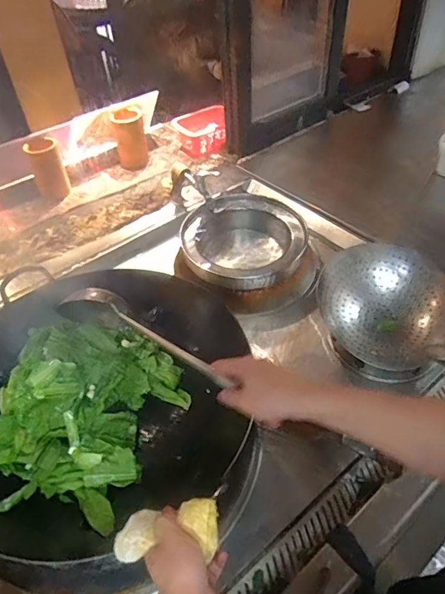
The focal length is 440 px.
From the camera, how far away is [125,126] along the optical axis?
147.6 cm

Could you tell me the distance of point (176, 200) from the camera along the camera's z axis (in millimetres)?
1296

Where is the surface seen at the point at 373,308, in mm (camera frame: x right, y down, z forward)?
(340, 25, 979)

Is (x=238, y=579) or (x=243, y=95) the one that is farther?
(x=243, y=95)

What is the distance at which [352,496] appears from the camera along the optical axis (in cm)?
73.2

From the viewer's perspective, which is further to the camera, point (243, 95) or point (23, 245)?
point (243, 95)

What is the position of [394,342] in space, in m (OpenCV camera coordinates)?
(0.362, 0.095, 0.916)

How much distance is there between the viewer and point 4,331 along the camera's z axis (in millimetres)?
774

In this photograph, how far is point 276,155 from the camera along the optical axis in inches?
57.62

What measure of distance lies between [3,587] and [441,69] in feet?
7.96

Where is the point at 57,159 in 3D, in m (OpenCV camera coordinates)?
(-0.510, -0.426, 1.351)

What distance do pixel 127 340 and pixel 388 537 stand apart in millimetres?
537

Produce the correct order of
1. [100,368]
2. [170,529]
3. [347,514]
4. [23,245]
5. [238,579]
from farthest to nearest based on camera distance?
[23,245]
[100,368]
[347,514]
[238,579]
[170,529]

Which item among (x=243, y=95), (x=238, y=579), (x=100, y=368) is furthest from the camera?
(x=243, y=95)

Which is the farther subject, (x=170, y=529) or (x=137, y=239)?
(x=137, y=239)

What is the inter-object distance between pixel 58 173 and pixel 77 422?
927 mm

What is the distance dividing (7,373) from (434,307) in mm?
855

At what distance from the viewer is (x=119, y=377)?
0.80 m

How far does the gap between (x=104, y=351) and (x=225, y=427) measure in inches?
10.19

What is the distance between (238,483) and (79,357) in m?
0.35

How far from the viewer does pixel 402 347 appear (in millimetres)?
900

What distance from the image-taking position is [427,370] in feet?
2.85

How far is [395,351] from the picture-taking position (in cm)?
88.9
